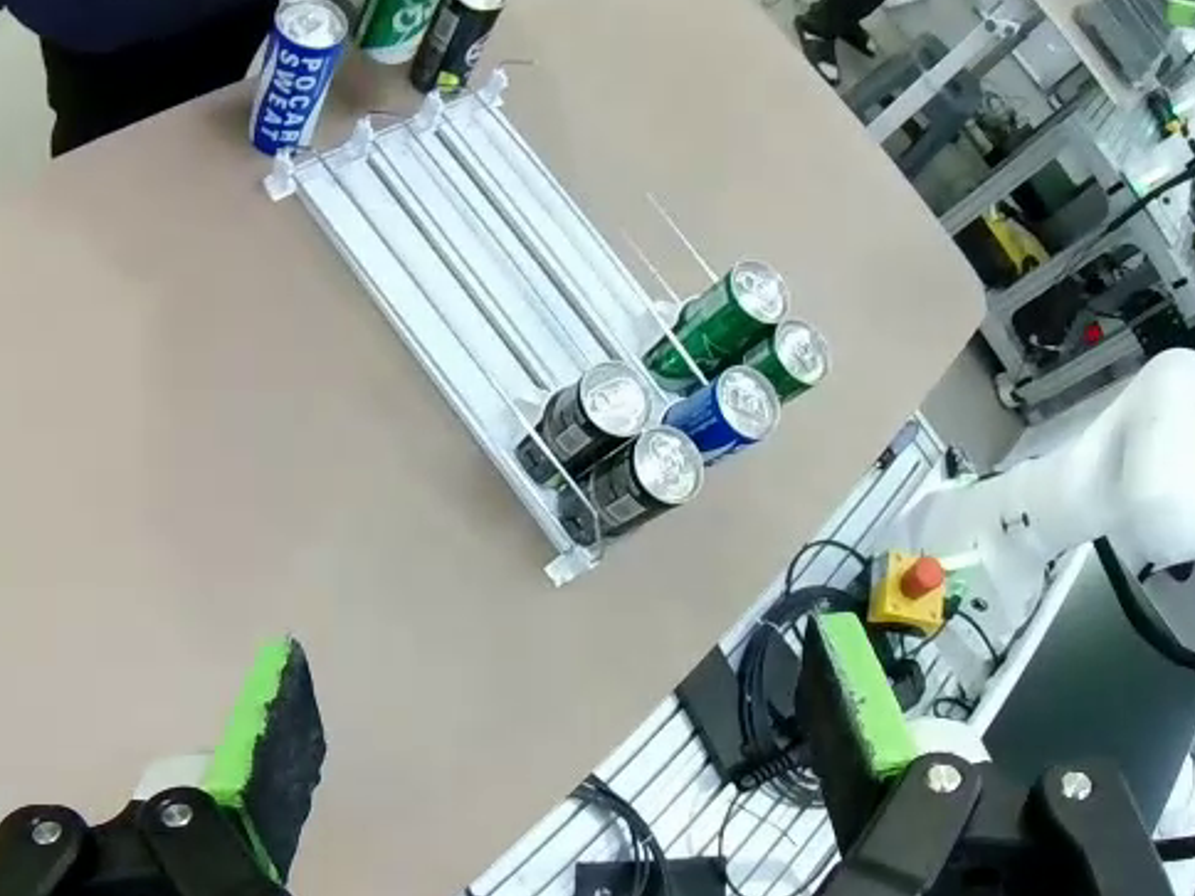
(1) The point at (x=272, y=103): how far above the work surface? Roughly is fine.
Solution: 61 mm
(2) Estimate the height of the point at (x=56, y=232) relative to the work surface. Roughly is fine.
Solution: 0 mm
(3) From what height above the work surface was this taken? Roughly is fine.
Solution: 576 mm
